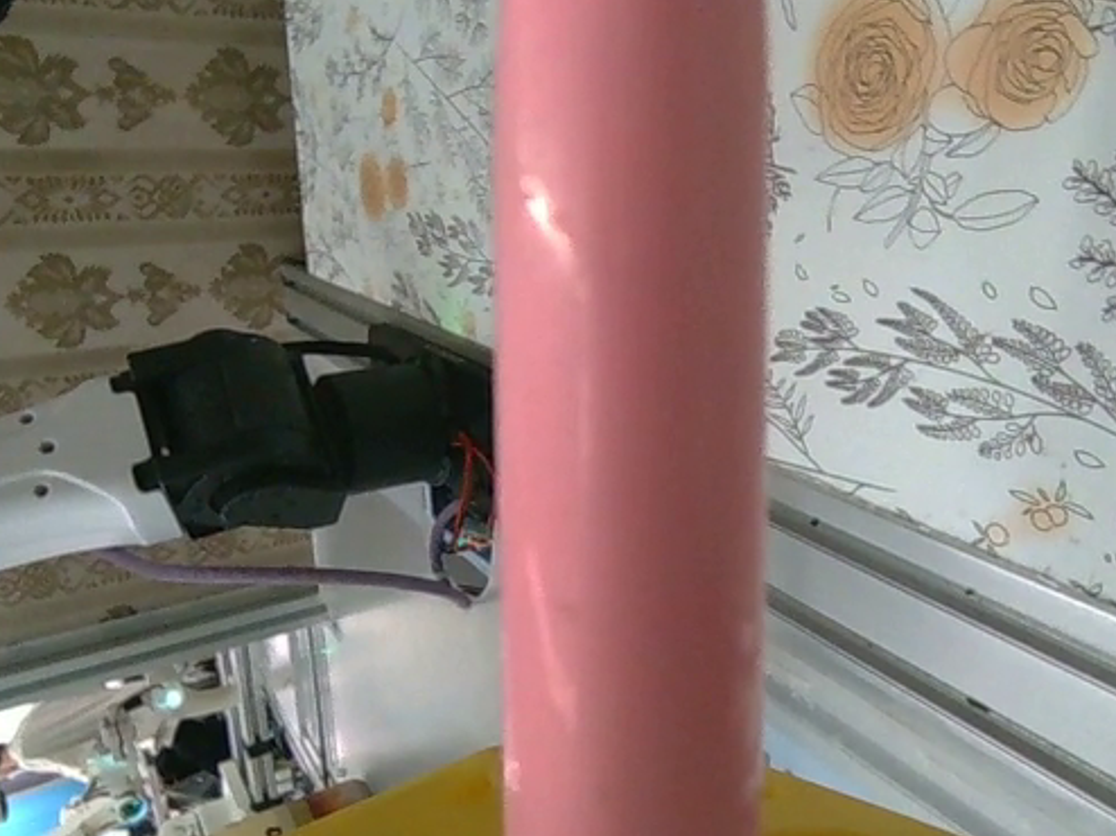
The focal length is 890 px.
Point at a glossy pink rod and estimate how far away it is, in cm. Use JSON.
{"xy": [633, 55], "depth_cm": 4.4}
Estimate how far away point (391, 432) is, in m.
0.423
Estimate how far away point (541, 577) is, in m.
0.047
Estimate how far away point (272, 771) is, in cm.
119.2
